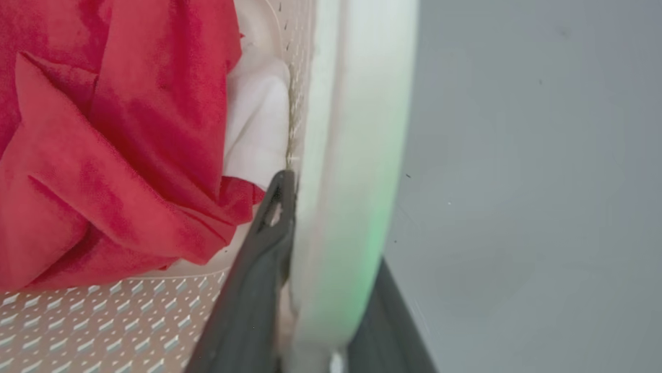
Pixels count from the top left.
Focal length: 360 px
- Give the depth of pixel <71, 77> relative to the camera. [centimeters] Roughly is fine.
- The depth is 16 centimeters.
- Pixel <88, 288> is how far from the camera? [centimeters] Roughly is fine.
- Around 19 centimeters.
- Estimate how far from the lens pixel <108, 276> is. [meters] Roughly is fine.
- Around 0.19 meters.
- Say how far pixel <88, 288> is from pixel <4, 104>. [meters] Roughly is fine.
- Somewhere around 0.10 meters.
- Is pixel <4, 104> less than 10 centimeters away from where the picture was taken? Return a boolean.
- false
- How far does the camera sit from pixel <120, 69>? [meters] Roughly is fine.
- Around 0.16 meters.
